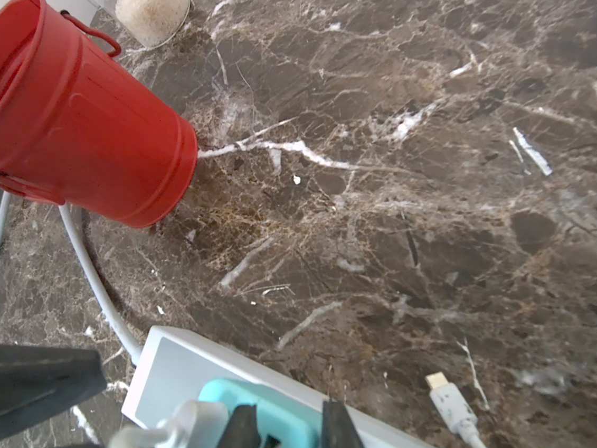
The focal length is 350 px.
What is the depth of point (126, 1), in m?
0.319
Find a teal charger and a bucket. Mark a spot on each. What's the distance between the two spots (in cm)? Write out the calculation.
Teal charger: pixel (286, 421), depth ≈ 10.1 cm
Bucket: pixel (61, 131), depth ≈ 18.7 cm
Offset in the image plane ≈ 15.4 cm
Depth offset = 18.7 − 10.1 = 8.6 cm
Total distance = √(offset in the image plane² + depth offset²) = √(15.4² + 8.6²) = 17.6 cm
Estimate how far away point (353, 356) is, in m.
0.169
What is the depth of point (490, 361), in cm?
14.4
